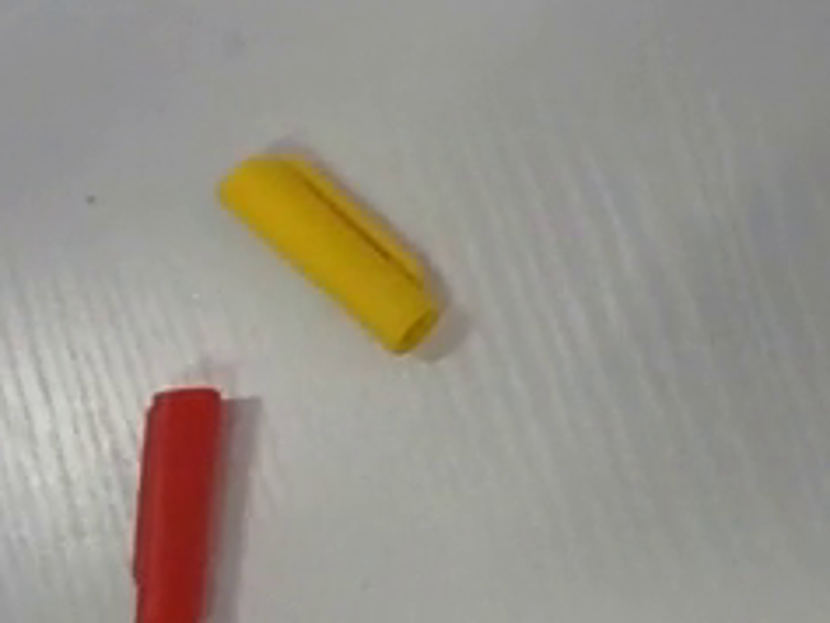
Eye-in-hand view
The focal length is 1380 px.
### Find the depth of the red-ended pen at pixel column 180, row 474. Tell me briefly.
The red-ended pen at pixel column 180, row 474 lies at roughly 23.2 cm from the camera.

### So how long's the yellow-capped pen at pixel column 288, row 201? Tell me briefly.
Along its longest axis, the yellow-capped pen at pixel column 288, row 201 measures 4.2 cm.

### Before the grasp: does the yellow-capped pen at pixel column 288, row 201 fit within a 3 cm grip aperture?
Yes

